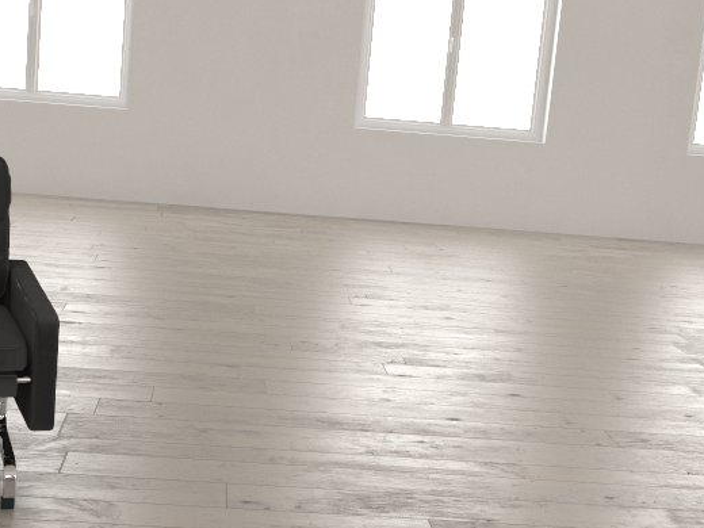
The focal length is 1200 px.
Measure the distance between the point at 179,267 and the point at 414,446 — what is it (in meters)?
3.57

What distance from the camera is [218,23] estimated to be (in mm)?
10651

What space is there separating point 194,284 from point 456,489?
3436 millimetres

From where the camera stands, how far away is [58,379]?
16.0 ft

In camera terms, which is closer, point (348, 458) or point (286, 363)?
point (348, 458)

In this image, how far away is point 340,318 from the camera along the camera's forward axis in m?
6.57

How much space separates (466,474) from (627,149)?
7.58 m

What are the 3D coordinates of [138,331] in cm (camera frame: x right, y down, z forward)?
(-105, 33, 584)

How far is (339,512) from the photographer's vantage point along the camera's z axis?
12.2 feet

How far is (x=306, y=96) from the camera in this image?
1084cm

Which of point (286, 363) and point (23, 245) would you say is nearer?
point (286, 363)

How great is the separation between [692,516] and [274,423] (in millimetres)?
1542

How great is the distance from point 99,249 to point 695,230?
599cm

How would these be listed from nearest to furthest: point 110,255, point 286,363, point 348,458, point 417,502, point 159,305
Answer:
point 417,502 → point 348,458 → point 286,363 → point 159,305 → point 110,255

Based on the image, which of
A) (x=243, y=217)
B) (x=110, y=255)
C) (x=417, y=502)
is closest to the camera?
(x=417, y=502)

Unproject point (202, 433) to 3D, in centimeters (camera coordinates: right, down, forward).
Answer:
(-55, 62, 434)

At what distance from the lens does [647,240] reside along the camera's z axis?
37.3 feet

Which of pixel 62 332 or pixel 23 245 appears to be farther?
pixel 23 245

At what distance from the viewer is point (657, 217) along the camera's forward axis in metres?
11.4

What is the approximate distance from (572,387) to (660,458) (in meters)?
0.97

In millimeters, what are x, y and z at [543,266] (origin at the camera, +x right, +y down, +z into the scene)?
(1451, 16, 9167)

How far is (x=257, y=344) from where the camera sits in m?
5.80

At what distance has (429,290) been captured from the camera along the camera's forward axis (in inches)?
303
